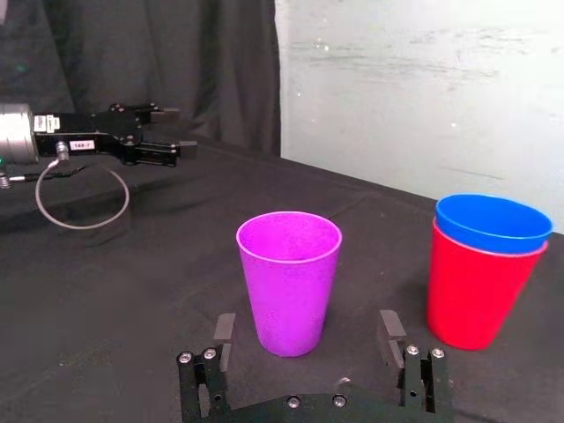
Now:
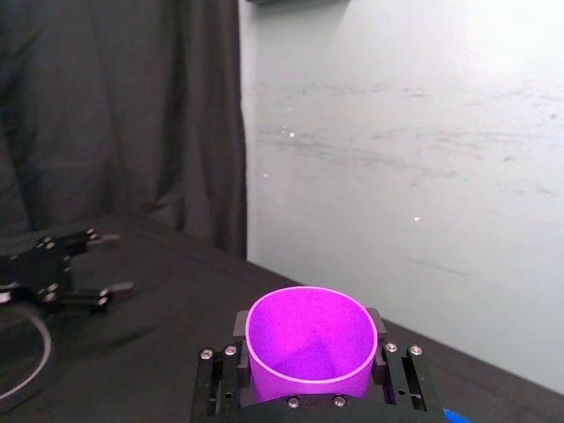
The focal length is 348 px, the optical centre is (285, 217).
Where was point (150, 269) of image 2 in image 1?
[198, 165]
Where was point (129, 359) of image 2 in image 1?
[194, 217]
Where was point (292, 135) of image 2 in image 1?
[326, 48]
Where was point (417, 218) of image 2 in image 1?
[454, 125]
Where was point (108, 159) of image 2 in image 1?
[149, 73]
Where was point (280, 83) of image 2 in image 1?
out of view
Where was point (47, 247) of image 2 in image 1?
[119, 110]
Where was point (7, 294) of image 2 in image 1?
[92, 142]
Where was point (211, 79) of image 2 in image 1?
out of view
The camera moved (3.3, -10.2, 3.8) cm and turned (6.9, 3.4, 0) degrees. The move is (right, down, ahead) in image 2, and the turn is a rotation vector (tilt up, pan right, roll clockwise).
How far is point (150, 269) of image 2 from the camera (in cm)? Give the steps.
In image 1: (198, 165)
Lens distortion: small
With the camera's turn undone = (198, 165) rotated by (-6.9, -3.4, 0) degrees = (177, 207)
Shift in y = 207 - 269 = -62 px
Pixels from centre = 207 - 217 = -10 px
Depth = (focal length * move down - pixels from centre * move ahead) / shift = (348 * (-10.2) - (-10) * 3.8) / (-62) = (-3549.6 - (-38)) / (-62) = -3511.6 / (-62) = 56.6 cm
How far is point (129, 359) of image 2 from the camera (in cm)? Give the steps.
In image 1: (194, 217)
Lens distortion: small
With the camera's turn undone = (194, 217) rotated by (-6.9, -3.4, 0) degrees = (171, 259)
Shift in y = 259 - 359 = -100 px
Pixels from centre = 259 - 217 = 42 px
Depth = (focal length * move down - pixels from centre * move ahead) / shift = (348 * (-10.2) - 42 * 3.8) / (-100) = (-3549.6 - 159.6) / (-100) = -3709.2 / (-100) = 37.1 cm
